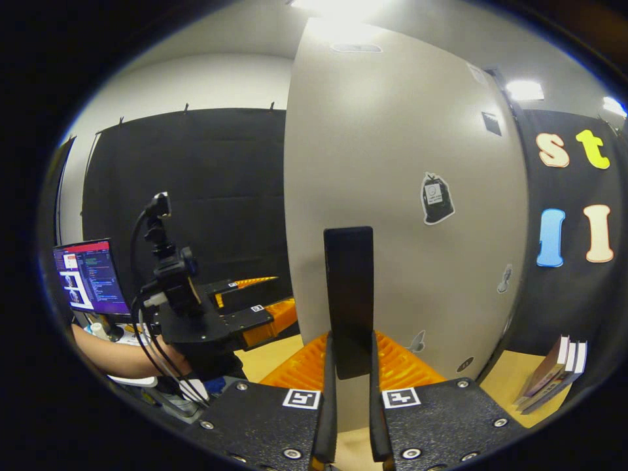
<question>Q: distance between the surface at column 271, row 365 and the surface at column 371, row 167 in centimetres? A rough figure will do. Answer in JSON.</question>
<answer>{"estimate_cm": 57}</answer>
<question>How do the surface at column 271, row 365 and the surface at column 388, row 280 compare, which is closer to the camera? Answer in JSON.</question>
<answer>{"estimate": "surface at column 388, row 280"}</answer>
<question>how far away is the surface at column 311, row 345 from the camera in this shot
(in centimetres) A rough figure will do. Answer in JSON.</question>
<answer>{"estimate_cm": 12}</answer>
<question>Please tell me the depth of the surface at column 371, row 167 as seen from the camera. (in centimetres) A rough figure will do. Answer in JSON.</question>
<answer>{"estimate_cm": 14}</answer>
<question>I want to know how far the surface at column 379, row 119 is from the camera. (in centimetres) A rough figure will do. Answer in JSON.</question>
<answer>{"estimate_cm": 13}</answer>
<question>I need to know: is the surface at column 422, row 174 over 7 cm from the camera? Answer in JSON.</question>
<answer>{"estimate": true}</answer>
